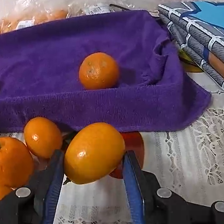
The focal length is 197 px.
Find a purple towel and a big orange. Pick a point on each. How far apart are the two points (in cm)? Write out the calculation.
Purple towel: pixel (58, 68), depth ≈ 25.7 cm
Big orange: pixel (93, 152), depth ≈ 10.7 cm
Offset across the image ≈ 9.0 cm
Depth offset = 25.7 - 10.7 = 15.0 cm
Total distance = √(offset across the image² + depth offset²) = √(9.0² + 15.0²) = 17.5 cm
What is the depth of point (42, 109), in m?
0.169
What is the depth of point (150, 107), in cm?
15.2
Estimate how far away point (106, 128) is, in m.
0.120
